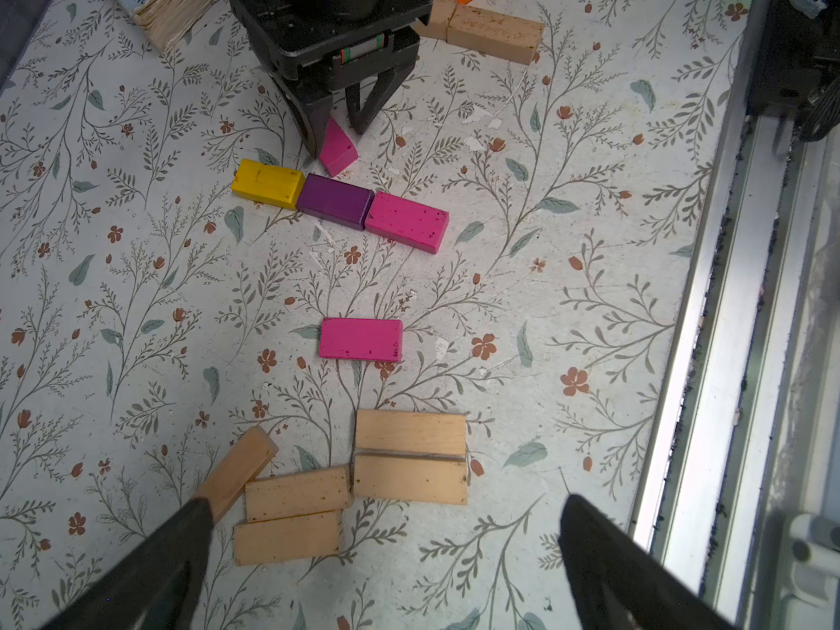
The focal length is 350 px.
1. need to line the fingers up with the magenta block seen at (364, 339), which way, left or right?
left
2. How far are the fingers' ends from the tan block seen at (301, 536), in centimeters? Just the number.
17.9
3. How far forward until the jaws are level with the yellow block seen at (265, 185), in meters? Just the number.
0.250
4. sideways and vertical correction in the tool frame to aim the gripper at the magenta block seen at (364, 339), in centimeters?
1.4 to the left / 4.4 down
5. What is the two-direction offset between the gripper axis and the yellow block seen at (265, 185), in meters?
0.099 to the left / 0.044 up
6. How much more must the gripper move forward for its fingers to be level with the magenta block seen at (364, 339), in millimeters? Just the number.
159
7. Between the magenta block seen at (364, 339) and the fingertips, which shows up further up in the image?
the magenta block seen at (364, 339)
